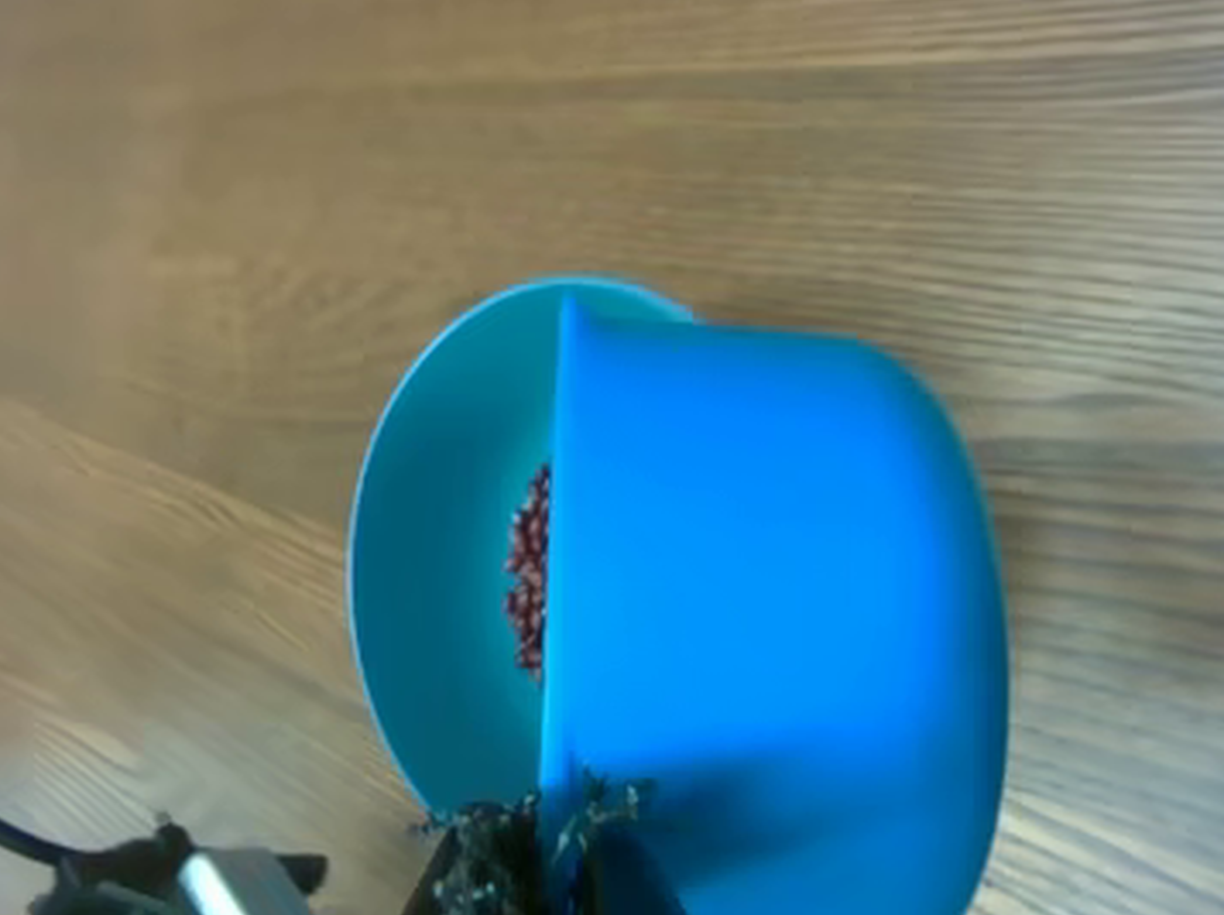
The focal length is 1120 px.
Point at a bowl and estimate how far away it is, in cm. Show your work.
Location: (457, 457)
Edges: (401, 768), (561, 280)
Apparent span = sqrt((561 - 401)^2 + (768 - 280)^2) = 514 px
Actual span ≈ 15.6 cm
Distance = focal length * actual span / apparent span = 1120 * 15.6 / 514 = 34.0 cm
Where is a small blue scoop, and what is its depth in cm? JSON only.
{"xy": [776, 635], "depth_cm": 10.3}
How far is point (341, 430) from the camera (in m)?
0.53
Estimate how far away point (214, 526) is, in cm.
58.6
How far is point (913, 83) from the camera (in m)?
0.36
